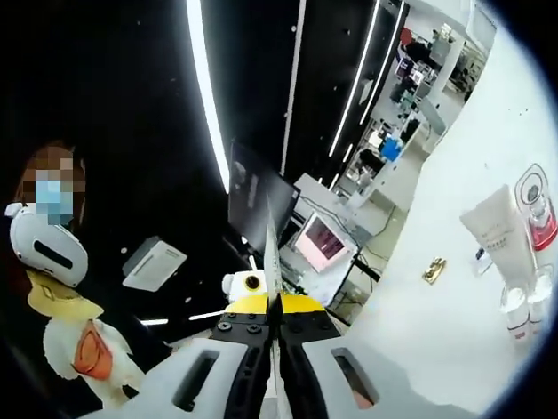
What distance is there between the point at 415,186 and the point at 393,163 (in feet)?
1.666

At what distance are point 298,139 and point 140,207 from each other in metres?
3.258

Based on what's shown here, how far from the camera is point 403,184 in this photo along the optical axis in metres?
2.322

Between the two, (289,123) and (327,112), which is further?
(327,112)

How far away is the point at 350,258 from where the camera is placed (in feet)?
2.235

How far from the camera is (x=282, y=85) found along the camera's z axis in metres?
2.471

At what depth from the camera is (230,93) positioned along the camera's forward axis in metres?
2.007

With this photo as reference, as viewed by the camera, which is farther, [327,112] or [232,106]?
[327,112]

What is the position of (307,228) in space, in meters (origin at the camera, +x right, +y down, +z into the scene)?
(0.133, 0.086, 0.858)

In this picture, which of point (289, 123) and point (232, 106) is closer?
point (232, 106)

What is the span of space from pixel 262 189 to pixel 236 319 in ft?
2.282

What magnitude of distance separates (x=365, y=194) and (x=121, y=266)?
15.115 feet

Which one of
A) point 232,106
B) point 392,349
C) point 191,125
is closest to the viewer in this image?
point 392,349

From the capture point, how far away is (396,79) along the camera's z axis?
11.201 ft

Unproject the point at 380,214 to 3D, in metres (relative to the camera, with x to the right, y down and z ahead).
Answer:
(2.097, 0.106, 3.485)

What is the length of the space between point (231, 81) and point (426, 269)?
8.182 ft

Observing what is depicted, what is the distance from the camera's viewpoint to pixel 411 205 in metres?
0.738

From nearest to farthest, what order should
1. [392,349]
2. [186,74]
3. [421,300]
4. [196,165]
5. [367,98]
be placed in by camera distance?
[392,349] → [421,300] → [186,74] → [196,165] → [367,98]

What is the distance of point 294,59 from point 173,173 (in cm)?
239.5

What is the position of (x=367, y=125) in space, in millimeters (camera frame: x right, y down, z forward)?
(2695, -2535, 4872)

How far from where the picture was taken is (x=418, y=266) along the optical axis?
401mm

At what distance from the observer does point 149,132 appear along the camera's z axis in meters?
1.547

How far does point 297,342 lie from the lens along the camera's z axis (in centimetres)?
6.0
